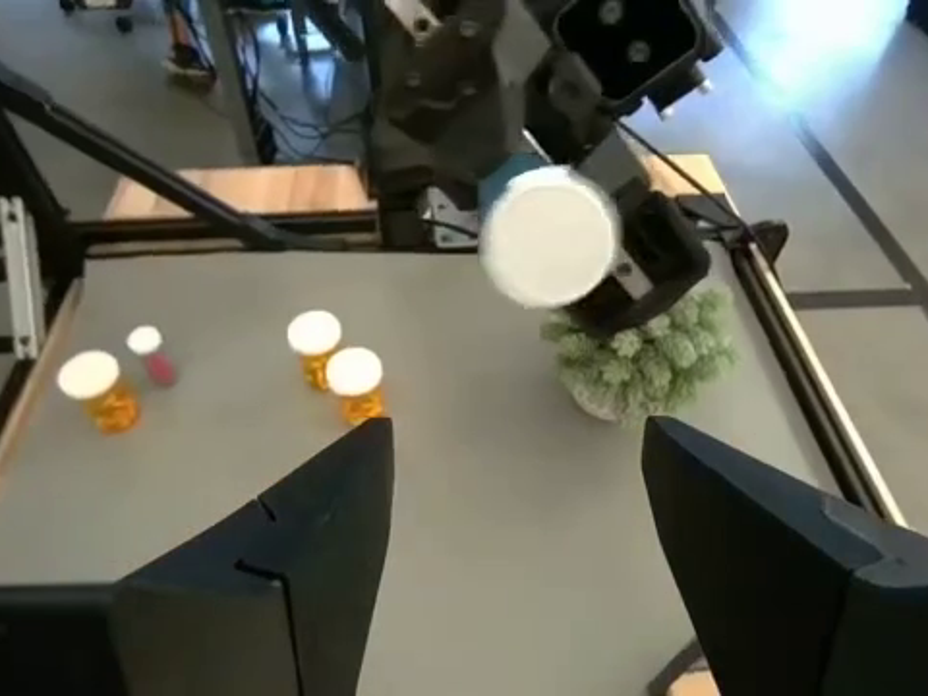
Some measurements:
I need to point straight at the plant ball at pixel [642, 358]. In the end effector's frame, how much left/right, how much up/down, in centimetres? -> The sideways and vertical offset from the gripper's axis to the plant ball at pixel [642, 358] is 11.8 cm right and 12.3 cm down.
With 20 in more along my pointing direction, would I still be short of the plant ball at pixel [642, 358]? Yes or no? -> No
